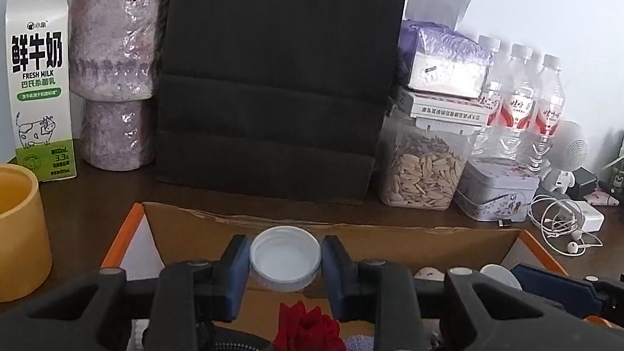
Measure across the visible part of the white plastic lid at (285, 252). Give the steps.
Actual size: about 2.5 cm
Endpoints: (285, 225), (285, 292)
Size in the image = 292 - 225 = 67 px
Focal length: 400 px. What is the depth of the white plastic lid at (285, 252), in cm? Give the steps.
Depth = focal length * actual size / size in the image = 400 * 2.5 / 67 = 14.9 cm
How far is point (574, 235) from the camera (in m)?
0.430
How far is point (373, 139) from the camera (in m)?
0.444
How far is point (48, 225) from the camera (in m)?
0.339
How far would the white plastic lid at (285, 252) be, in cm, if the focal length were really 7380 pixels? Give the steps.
Depth = focal length * actual size / size in the image = 7380 * 2.5 / 67 = 275.4 cm
